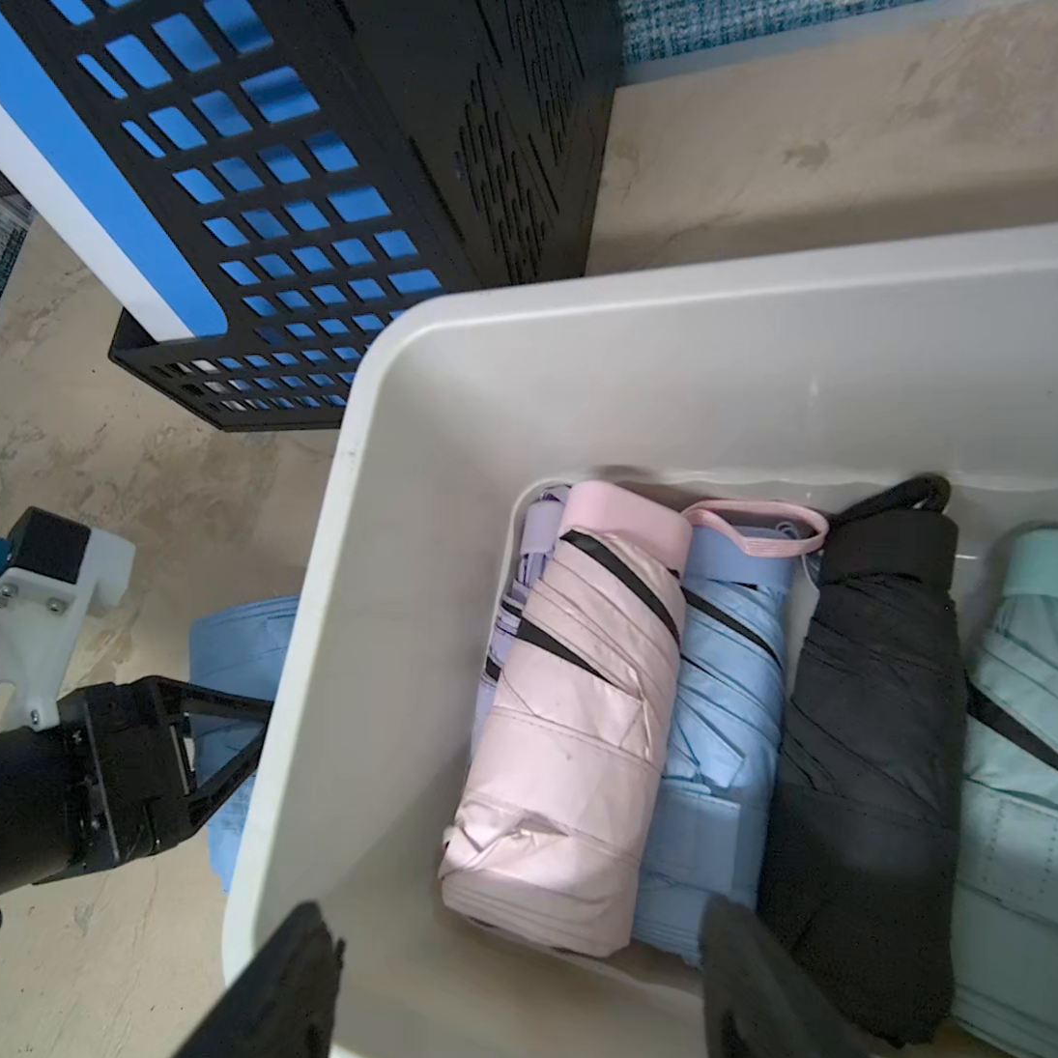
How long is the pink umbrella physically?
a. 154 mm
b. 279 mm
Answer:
a
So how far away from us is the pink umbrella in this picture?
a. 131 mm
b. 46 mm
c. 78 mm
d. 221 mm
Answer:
d
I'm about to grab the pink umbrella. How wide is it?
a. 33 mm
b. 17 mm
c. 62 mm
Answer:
c
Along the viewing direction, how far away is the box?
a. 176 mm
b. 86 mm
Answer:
a
